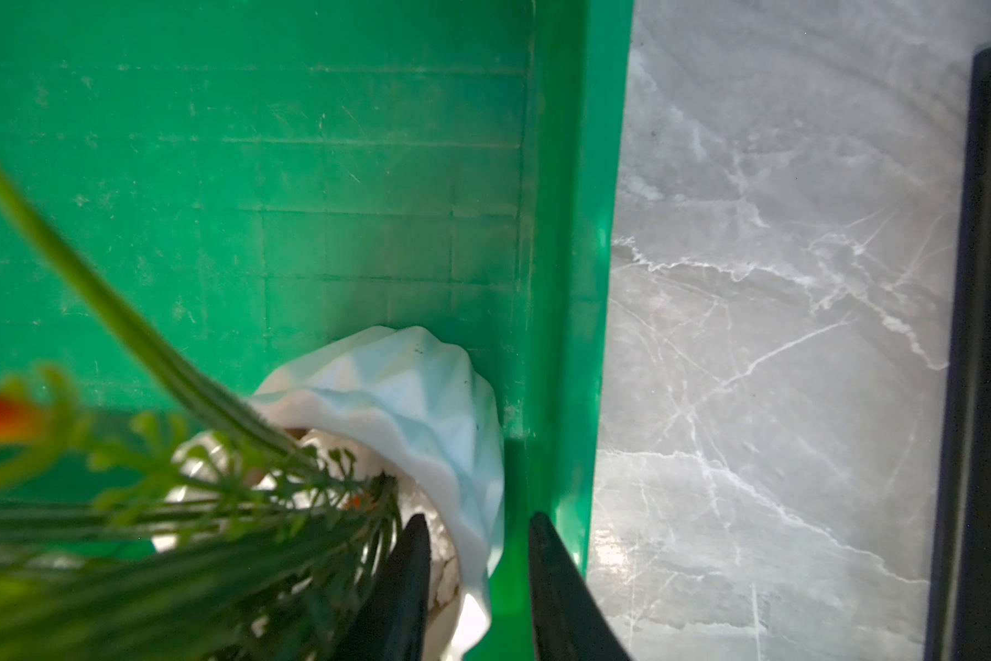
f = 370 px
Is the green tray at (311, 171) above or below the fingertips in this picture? above
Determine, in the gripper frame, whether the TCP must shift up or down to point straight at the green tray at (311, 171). up
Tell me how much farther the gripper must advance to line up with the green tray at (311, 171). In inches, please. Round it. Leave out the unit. 4
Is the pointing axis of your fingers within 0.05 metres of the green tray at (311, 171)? no
